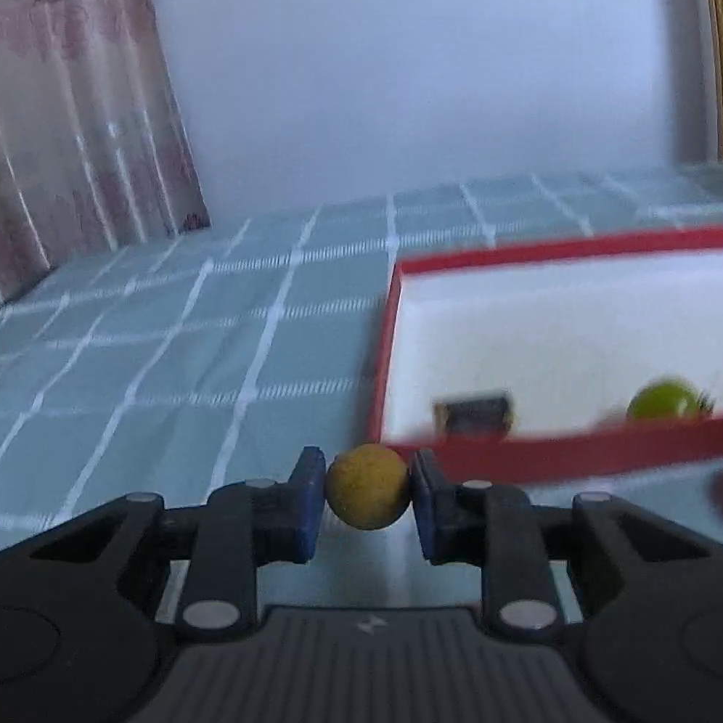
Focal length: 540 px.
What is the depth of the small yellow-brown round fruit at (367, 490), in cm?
14.3
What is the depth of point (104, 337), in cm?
42.7
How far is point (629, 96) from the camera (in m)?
0.933
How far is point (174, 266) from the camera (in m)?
0.547
